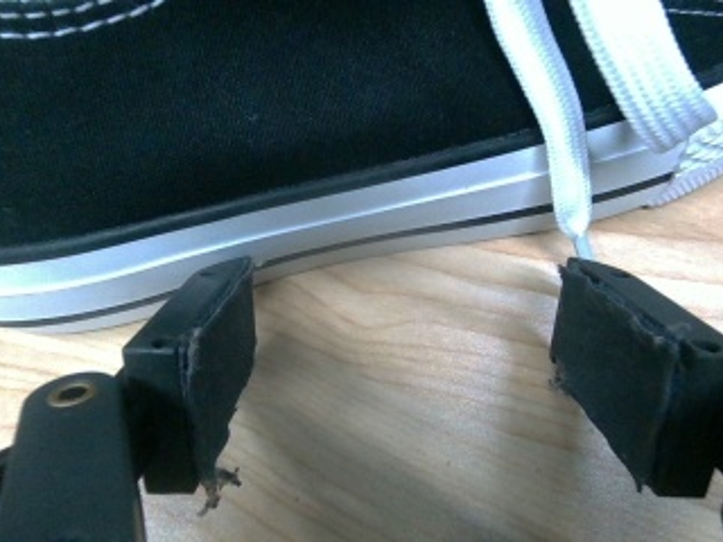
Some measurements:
depth to pixel (471,516) (centimetres) = 9.3
pixel (358,143) z-depth (centimetres) = 9.0
pixel (489,276) z distance from camera (centimetres) = 11.8
farther object (pixel (398,50) | pixel (349,351)) = pixel (349,351)
camera range to pixel (120,32) (centimetres) = 7.2
